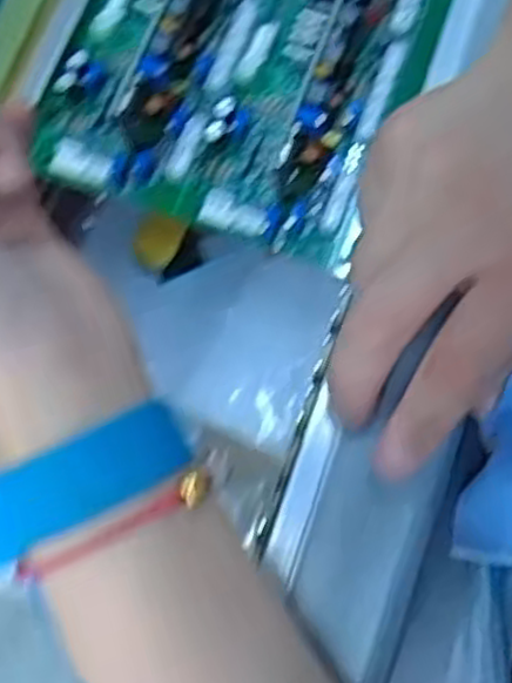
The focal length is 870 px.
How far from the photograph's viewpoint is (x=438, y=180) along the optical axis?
24.8 centimetres

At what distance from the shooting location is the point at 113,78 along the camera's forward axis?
0.329 m

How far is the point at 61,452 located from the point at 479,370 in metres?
0.114

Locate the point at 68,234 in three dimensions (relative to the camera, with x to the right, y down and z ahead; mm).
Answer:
(-88, -51, 410)

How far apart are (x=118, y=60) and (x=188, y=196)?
0.062 m

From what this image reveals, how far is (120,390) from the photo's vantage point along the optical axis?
0.729 ft

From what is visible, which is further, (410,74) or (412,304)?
(410,74)

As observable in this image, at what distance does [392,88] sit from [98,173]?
11.4 cm

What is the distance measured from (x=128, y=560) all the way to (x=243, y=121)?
0.171 meters

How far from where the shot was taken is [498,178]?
0.246 metres

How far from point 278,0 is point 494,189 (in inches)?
5.59

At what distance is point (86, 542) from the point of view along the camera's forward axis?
21.2 centimetres

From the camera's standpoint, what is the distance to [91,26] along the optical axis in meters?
0.332

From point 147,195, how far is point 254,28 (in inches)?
3.10

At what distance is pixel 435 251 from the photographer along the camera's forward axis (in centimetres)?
24.5

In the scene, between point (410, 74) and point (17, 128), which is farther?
point (410, 74)

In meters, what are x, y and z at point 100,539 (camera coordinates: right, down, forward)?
(-0.037, 0.047, 0.213)

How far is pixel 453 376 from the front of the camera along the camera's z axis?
24.3 cm

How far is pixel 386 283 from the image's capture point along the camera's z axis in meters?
0.247

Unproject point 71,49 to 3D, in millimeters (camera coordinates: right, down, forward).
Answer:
(-72, -113, 331)
